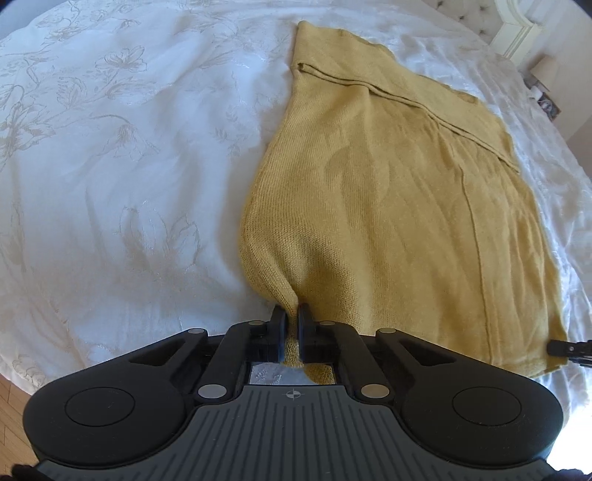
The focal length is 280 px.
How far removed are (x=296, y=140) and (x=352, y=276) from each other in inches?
4.79

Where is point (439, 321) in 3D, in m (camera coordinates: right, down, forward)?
(0.109, 0.055, 0.180)

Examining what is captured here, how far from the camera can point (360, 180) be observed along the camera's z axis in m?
0.215

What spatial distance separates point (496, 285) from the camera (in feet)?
0.690

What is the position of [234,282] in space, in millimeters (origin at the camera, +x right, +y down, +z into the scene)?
(-34, 20, 155)

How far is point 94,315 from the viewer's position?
4.96 inches

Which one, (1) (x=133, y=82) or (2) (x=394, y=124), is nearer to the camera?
(1) (x=133, y=82)

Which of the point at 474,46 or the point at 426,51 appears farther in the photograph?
the point at 474,46

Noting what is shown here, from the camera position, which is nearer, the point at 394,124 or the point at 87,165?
the point at 87,165

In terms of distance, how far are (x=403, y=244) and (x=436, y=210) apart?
0.065 meters

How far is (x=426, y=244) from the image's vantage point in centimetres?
20.6

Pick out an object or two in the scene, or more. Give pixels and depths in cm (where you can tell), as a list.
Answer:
- white bedspread (129, 166): 16.3 cm
- headboard (518, 22)
- mustard-yellow knit garment (389, 207): 21.1 cm
- lamp (546, 68)

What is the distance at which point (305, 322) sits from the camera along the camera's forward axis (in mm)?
111

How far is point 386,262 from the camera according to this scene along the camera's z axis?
18.6 cm

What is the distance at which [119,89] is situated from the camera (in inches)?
7.68

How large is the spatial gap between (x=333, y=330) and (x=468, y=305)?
16.1 centimetres

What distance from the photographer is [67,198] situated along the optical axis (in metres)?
0.136

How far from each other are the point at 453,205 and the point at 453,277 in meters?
0.080
